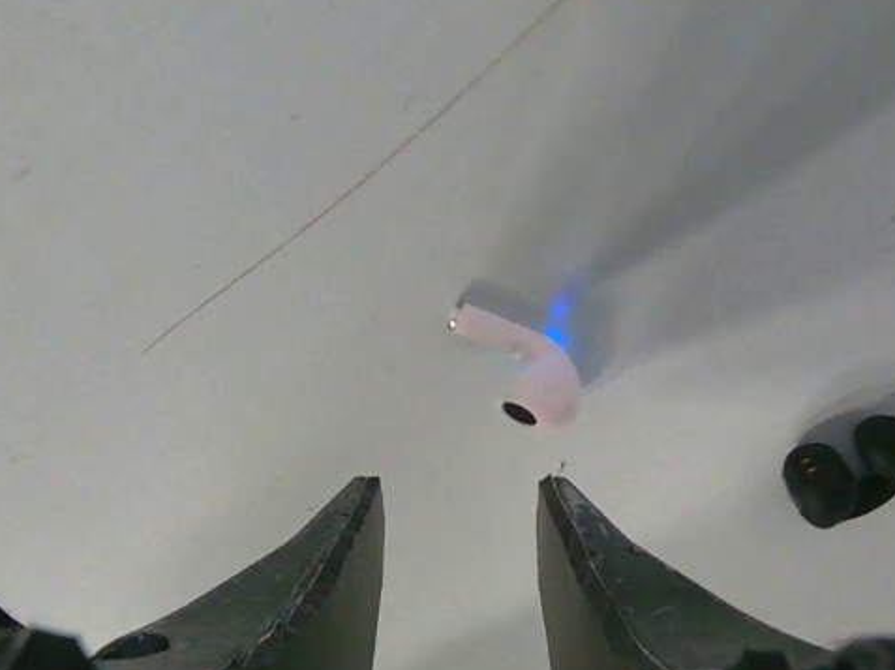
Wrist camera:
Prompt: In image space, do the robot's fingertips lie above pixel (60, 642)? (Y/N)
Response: Y

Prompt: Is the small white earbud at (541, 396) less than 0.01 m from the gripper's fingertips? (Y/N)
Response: N

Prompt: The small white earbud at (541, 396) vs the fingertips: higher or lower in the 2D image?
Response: higher

